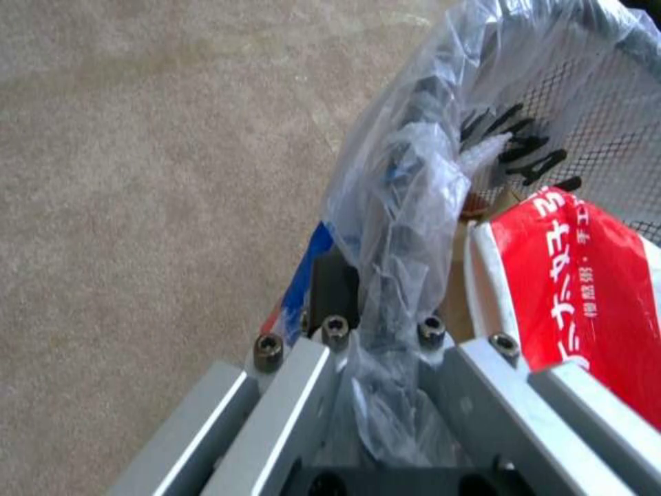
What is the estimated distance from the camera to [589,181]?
170mm

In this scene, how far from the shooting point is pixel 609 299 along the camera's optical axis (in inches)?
5.39

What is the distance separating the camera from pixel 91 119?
48.9 centimetres

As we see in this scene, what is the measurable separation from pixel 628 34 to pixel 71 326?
19.34 inches

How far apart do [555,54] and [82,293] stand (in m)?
0.471

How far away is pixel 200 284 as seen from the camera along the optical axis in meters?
0.443

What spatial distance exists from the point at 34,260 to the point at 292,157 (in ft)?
1.189

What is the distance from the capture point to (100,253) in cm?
41.8

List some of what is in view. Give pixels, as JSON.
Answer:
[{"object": "bag", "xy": [399, 228]}]

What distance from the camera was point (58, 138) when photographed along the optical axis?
1.512ft

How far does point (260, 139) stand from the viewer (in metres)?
0.577

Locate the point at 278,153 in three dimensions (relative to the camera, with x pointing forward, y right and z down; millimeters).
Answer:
(577, -88, -118)

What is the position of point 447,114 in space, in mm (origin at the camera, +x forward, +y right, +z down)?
(105, 36, -31)

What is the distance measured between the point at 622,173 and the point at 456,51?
0.115m

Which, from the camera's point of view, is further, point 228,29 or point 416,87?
point 228,29

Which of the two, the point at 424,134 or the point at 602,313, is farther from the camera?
the point at 602,313

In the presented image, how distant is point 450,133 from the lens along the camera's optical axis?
106mm

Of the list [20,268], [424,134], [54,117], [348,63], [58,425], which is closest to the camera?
[424,134]
